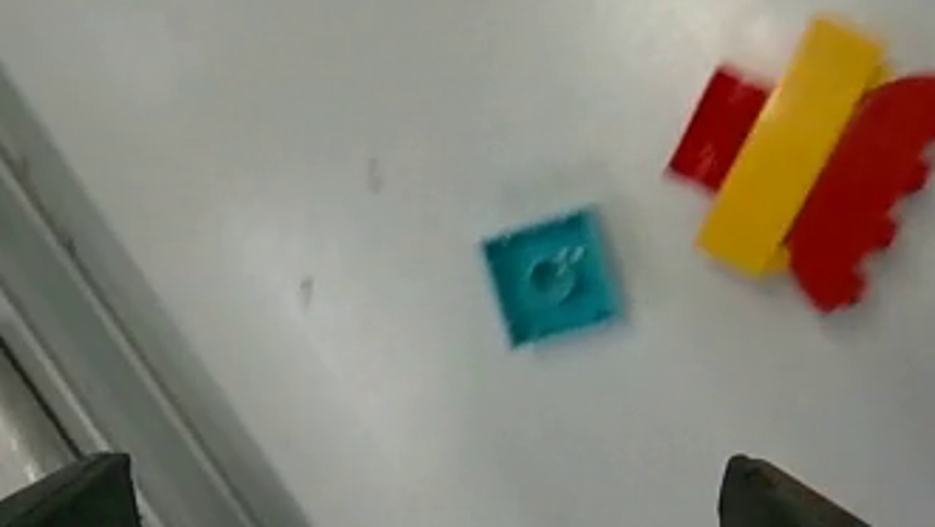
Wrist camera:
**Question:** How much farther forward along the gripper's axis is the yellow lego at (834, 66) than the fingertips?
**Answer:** That'd be 0.137 metres.

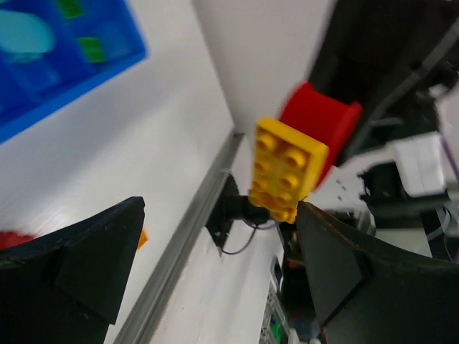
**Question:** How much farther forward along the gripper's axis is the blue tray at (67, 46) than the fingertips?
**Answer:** That'd be 0.224 metres.

